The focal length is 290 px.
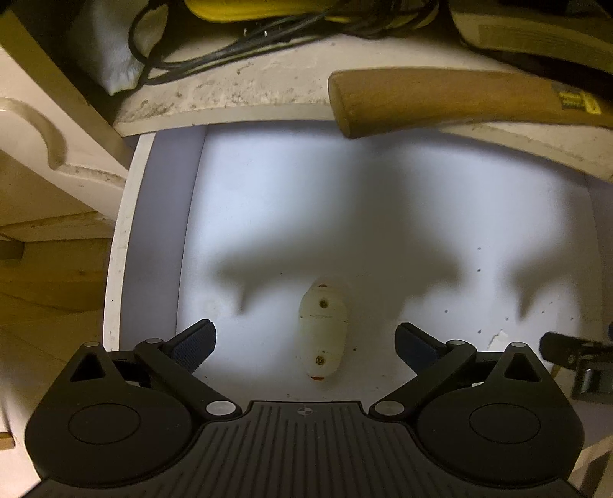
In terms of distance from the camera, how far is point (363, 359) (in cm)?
18.5

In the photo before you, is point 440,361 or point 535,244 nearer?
point 440,361

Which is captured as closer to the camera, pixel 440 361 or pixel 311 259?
pixel 440 361

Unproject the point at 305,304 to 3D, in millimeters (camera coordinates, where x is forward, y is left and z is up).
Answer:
(175, 0, -29)

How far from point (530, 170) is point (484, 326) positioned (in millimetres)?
163

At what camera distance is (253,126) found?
0.736 ft

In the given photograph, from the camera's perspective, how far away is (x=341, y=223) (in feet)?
0.67

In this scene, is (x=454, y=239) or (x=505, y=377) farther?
(x=454, y=239)

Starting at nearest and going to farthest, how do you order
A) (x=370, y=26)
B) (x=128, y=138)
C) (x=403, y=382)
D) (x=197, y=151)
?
(x=370, y=26) < (x=128, y=138) < (x=403, y=382) < (x=197, y=151)

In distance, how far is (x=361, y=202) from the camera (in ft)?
0.68

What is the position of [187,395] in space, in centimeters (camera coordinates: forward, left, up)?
(6.4, 3.1, -3.6)

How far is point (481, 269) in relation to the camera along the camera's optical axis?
0.632 feet

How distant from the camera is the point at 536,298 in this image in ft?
0.60

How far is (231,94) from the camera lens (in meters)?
0.13

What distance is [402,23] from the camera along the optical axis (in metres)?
0.12

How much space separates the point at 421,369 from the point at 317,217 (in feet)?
0.43

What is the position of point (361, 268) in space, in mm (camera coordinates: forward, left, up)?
(198, -39, -7)

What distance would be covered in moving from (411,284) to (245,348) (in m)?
0.13

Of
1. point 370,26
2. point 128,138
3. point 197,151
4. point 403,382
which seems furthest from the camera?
point 197,151

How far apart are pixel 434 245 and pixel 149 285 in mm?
200

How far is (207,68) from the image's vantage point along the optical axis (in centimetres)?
13.4

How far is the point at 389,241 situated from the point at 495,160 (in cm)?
13.9

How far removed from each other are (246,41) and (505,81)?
143 mm
